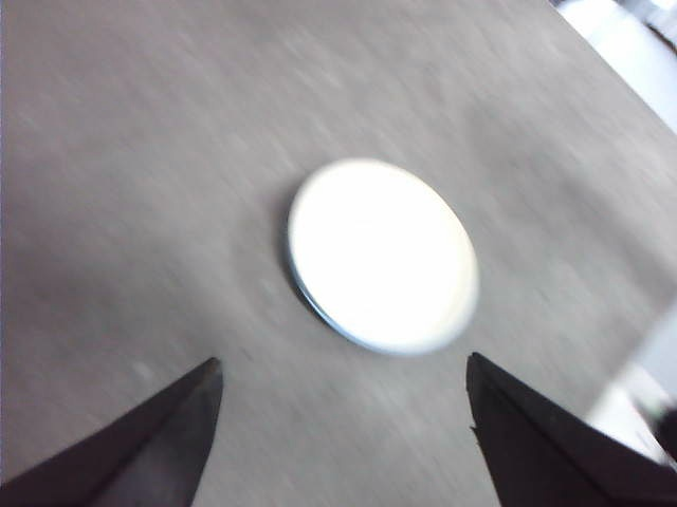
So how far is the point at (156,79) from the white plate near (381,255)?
Around 303mm.
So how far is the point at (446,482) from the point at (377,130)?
Around 395mm.
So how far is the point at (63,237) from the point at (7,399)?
Around 134mm.
